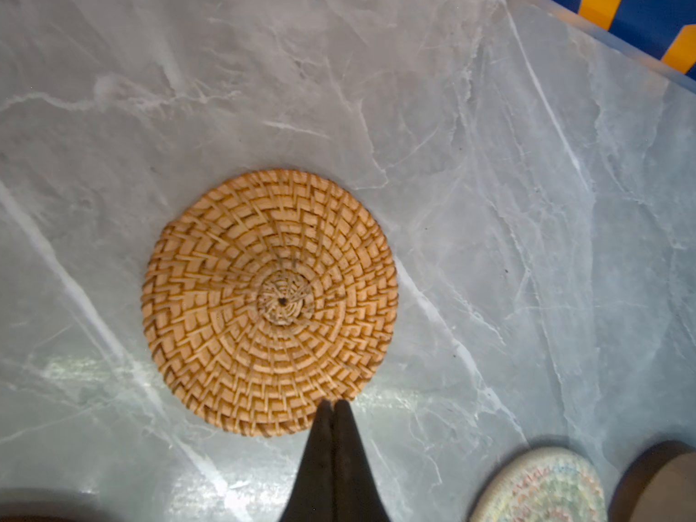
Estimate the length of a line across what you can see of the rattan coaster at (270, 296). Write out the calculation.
Physical size ≈ 10.5 cm
Edge pixels: (160, 371), (381, 232)
Size in the image = √((381 − 160)² + (371 − 232)²) = 261 px
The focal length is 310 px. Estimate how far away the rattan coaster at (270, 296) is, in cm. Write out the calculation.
Distance = focal length × physical size / size in the image = 310 × 10.5 / 261 = 12.5 cm
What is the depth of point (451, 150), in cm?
15.6
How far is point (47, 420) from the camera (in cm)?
11.5
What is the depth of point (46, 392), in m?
0.12
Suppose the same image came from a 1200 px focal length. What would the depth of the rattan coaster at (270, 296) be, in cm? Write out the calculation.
Distance = focal length × physical size / size in the image = 1200 × 10.5 / 261 = 48.3 cm
